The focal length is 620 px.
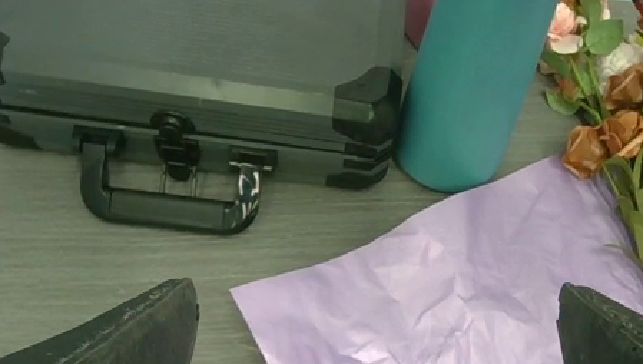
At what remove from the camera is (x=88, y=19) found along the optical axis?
0.491 meters

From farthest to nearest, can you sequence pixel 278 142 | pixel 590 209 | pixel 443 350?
pixel 590 209 → pixel 278 142 → pixel 443 350

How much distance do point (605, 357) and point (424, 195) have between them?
1.410 feet

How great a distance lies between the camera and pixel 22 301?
0.471 m

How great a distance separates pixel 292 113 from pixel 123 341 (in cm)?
35.6

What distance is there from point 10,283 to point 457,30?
0.373m

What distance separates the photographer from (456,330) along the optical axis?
45.2cm

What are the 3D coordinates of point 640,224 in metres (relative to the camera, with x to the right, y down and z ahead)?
(0.272, 0.036, 0.499)

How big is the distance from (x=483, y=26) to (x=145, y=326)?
33.9cm

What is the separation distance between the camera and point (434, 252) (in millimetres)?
478

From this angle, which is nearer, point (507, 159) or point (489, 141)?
point (489, 141)

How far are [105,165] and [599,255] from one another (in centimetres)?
41.1

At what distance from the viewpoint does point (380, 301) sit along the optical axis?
1.535ft

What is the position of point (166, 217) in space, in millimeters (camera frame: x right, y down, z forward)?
(-119, 28, 497)

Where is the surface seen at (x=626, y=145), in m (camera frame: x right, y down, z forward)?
(0.260, -0.031, 0.504)

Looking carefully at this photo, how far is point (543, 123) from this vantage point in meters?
0.596

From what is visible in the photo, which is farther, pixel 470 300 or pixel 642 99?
pixel 642 99

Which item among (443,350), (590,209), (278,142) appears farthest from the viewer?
(590,209)

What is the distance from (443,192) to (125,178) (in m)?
0.267

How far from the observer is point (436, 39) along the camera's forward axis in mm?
434

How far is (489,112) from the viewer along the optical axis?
1.513ft

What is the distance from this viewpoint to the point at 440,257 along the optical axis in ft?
1.564

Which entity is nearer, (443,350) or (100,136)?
(443,350)
